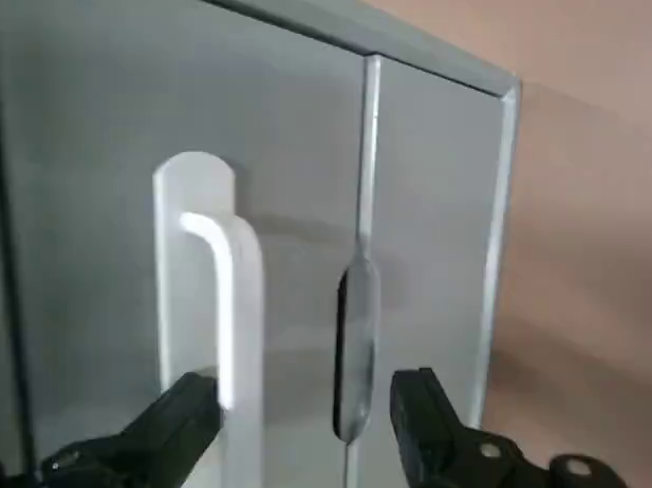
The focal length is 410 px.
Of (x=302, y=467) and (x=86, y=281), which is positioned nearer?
(x=86, y=281)

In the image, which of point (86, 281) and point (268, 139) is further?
point (268, 139)

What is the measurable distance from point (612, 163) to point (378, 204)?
0.17 meters

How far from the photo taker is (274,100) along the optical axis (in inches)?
6.60

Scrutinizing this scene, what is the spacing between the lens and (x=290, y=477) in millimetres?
207

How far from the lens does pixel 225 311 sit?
0.13 m

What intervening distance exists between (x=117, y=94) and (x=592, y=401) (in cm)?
34.2

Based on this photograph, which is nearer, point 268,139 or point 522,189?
point 268,139

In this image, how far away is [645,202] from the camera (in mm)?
256

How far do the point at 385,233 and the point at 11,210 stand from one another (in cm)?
16.6

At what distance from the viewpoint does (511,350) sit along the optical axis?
1.071ft

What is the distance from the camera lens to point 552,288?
0.987 ft

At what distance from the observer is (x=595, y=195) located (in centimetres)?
27.6

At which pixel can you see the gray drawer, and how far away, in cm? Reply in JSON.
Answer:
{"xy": [86, 203], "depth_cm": 12.6}

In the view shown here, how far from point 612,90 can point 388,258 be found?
0.19 m

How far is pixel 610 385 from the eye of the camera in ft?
0.91

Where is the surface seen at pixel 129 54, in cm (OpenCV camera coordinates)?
(-6.1, -5.9, 12.9)

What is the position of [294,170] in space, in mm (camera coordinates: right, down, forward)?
(-14, -32, 179)
